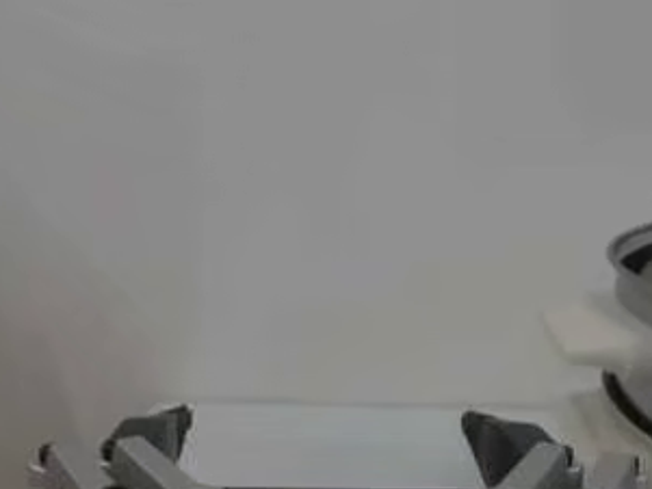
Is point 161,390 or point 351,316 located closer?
point 351,316

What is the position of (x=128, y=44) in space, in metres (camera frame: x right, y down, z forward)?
(-0.195, -0.198, 0.698)

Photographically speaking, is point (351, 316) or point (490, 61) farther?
point (351, 316)

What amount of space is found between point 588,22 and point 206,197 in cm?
38.7

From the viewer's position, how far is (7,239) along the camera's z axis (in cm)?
77.6

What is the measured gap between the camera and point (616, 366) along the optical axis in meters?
0.33

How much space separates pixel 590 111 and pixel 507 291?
17.8cm

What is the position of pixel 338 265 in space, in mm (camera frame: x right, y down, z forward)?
(12, 20, 707)

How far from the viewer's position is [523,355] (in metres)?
0.69

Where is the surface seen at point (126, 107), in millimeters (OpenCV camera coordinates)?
(-202, -139, 714)

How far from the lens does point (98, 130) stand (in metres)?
0.73

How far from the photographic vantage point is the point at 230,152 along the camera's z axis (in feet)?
2.31

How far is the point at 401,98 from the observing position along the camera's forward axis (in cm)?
66.0

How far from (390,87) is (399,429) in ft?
1.04

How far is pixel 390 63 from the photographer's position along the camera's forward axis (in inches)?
25.76

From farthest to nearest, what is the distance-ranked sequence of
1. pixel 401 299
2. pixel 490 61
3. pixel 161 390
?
pixel 161 390
pixel 401 299
pixel 490 61

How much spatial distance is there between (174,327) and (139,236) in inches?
4.09

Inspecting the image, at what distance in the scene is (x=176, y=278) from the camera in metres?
0.75

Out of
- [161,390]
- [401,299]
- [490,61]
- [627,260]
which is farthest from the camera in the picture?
[161,390]

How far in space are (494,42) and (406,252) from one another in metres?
0.21

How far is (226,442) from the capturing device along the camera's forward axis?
0.68 meters

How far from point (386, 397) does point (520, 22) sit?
1.241 ft

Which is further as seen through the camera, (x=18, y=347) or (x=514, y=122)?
(x=18, y=347)
